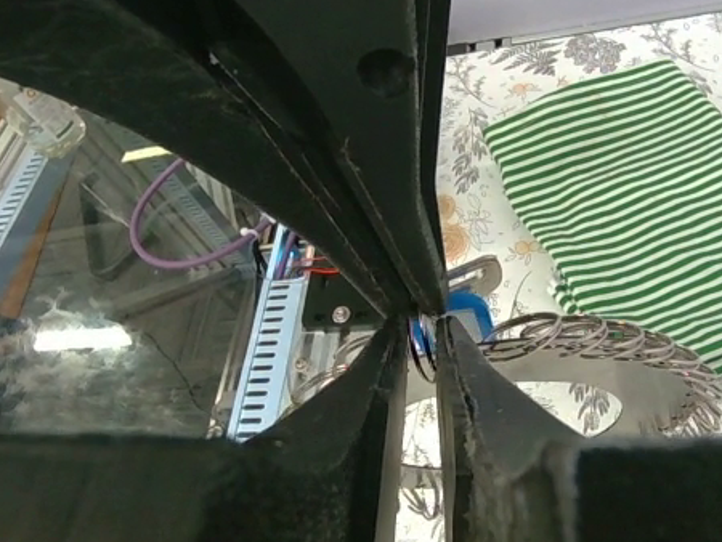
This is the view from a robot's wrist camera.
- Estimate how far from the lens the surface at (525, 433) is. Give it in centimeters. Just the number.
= 7.8
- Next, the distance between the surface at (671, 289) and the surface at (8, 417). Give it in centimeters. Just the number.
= 55.7
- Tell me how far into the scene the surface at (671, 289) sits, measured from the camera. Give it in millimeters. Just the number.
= 427
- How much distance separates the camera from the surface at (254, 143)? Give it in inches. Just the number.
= 3.9
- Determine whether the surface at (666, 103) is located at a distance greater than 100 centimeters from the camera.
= No
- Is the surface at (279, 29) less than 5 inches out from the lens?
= Yes
